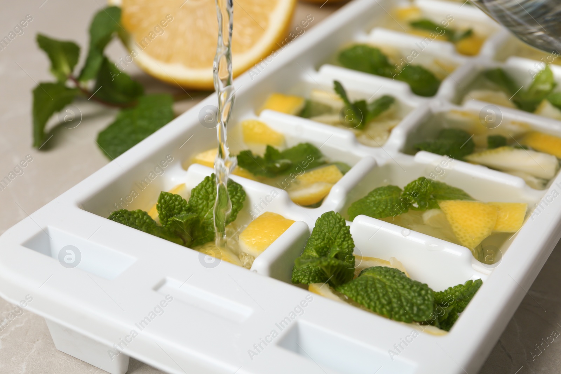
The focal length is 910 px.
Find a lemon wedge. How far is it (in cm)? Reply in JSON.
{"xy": [210, 163], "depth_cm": 26.7}
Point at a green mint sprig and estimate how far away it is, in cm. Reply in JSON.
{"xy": [376, 280], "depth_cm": 21.8}
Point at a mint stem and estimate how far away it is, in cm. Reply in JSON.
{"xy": [95, 97], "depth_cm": 33.5}
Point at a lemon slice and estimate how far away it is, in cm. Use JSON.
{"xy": [376, 262], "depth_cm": 23.3}
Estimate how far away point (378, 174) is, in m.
0.27
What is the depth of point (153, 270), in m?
0.22
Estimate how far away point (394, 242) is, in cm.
23.6
